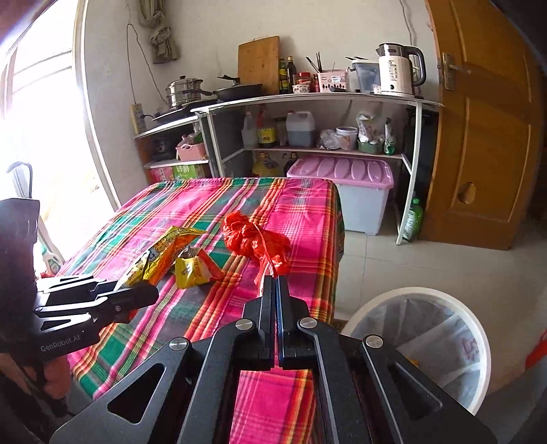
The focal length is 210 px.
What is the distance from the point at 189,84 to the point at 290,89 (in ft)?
2.088

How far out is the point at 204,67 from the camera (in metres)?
1.174

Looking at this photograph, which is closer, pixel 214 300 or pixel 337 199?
pixel 214 300

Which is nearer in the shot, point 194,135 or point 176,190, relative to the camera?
point 176,190

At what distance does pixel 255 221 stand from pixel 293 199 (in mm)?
101

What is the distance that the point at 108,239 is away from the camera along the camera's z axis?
0.392 metres

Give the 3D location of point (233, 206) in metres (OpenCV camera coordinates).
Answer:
(-0.080, -0.048, 0.428)

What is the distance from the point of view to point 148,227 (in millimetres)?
410

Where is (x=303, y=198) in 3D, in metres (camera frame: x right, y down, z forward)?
(0.062, -0.063, 0.420)

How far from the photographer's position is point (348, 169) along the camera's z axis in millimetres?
1011

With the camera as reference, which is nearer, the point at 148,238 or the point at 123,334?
the point at 123,334

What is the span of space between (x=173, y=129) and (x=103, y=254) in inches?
47.25

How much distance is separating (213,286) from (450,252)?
1.204 meters

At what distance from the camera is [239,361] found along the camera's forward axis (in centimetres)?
6.5

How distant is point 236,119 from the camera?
3.947 feet

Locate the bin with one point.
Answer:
(478, 328)

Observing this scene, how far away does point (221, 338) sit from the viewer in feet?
0.225

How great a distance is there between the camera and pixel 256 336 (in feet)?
0.247
